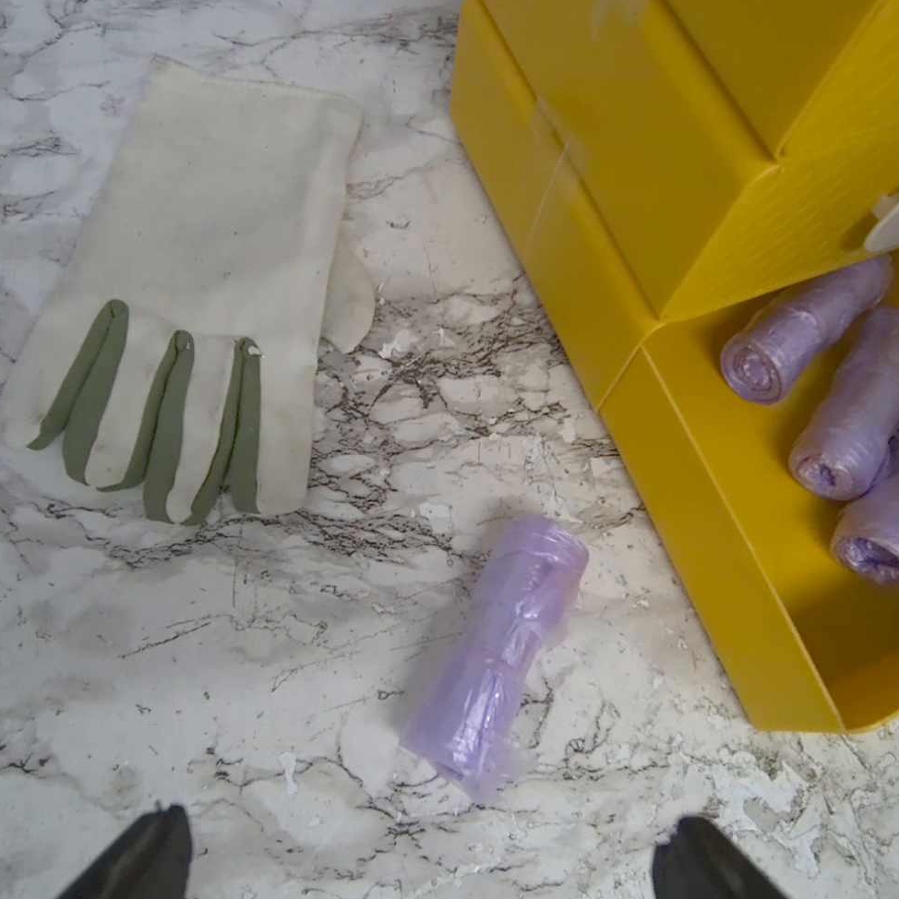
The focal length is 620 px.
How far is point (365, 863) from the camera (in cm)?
24.8
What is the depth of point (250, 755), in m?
0.258
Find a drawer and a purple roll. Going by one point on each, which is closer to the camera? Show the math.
Drawer: at (854, 29), depth: about 14.7 cm
Purple roll: at (460, 728), depth: about 23.4 cm
Depths: 14.7 < 23.4
Closer: drawer
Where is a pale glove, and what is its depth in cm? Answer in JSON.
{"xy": [164, 367], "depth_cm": 30.2}
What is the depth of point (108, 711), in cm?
26.0
